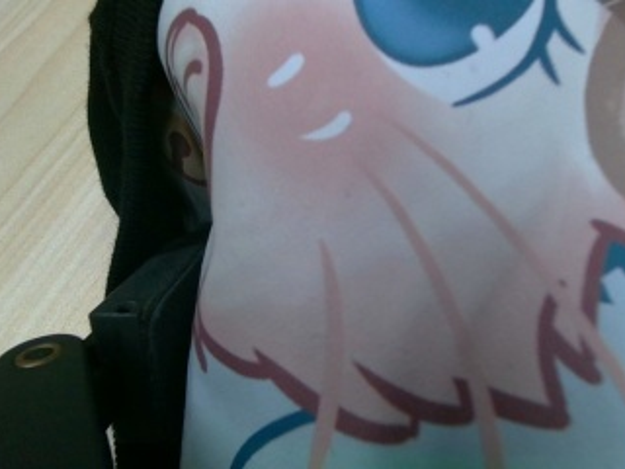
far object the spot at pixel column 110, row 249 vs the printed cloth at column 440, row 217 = The spot at pixel column 110, row 249
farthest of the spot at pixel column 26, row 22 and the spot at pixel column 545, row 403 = The spot at pixel column 26, row 22
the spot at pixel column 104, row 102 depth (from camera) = 9 cm
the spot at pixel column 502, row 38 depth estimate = 4 cm
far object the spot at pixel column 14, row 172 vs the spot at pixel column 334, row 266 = The spot at pixel column 14, row 172
